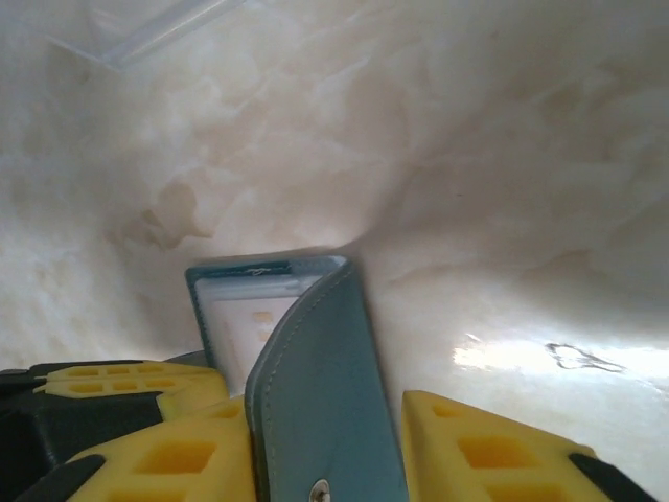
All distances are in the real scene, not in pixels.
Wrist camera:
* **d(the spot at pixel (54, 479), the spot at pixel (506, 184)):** 112 mm
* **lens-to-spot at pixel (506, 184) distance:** 109 mm
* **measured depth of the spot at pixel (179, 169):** 171 mm
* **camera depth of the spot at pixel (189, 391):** 149 mm
